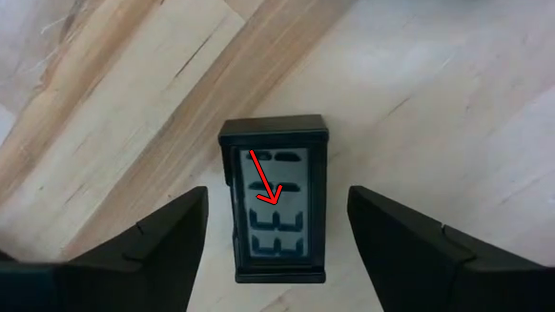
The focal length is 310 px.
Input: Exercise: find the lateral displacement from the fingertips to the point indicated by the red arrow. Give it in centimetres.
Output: 0.3 cm to the left.
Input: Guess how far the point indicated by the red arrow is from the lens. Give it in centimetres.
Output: About 9.7 cm.
